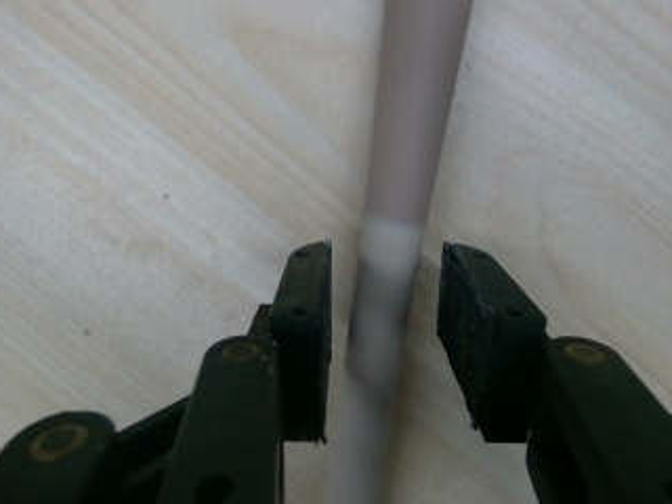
I'd like the distance from the camera to point (326, 47). Give it in m. Answer: 0.114
Which is the more faraway one, the handle near (418, 116) or point (204, 221)? Answer: point (204, 221)
I want to know how far point (34, 116) is from the camera. Give it in m. Answer: 0.118
Where along the depth axis is point (103, 330), counting from the camera (m)? Answer: 0.123
Work out how far point (517, 139) is from the camera's viewpoint. Give it in m. Answer: 0.114
What distance separates point (576, 288) from the camera (m)? Answer: 0.117
How far does point (232, 299) lie from the point of view of this shot (m)? Answer: 0.121
